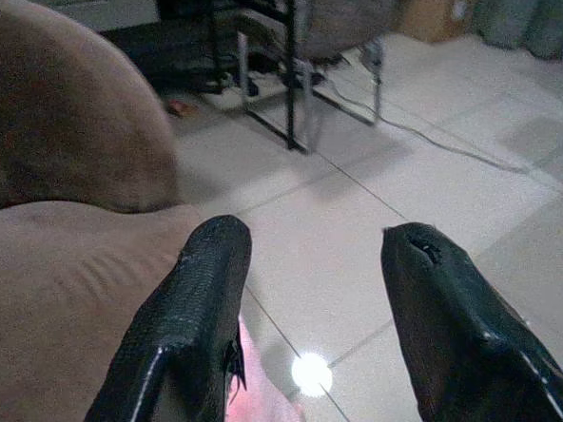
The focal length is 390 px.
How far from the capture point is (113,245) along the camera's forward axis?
651 millimetres

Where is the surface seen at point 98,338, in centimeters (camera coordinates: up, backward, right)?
(-17.2, -52.3, -24.7)

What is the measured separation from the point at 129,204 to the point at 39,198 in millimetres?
198

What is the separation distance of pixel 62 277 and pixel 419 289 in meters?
0.633

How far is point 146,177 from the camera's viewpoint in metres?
0.665

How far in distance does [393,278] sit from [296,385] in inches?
33.93

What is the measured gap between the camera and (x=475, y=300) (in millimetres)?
64

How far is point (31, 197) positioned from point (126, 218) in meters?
0.197

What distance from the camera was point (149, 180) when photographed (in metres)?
0.671

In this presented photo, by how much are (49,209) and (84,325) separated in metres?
0.315

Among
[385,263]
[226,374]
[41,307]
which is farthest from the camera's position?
[41,307]

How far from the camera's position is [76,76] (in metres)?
0.609

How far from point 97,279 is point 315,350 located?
544 mm

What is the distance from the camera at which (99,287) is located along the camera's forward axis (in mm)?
578

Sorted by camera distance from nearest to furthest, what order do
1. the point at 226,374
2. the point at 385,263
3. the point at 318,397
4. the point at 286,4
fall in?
the point at 226,374 → the point at 385,263 → the point at 318,397 → the point at 286,4

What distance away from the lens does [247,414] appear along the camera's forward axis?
54.8cm

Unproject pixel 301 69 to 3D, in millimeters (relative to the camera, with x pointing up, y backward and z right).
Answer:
(506, -1375, 73)

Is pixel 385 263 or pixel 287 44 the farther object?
pixel 287 44

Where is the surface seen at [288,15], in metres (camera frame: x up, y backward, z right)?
(0.615, -1.204, 0.022)

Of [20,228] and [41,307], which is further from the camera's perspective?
[20,228]

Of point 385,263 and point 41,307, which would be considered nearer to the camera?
point 385,263

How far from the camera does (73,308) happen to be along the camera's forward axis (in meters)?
0.549

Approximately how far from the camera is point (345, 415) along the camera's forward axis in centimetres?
82.0
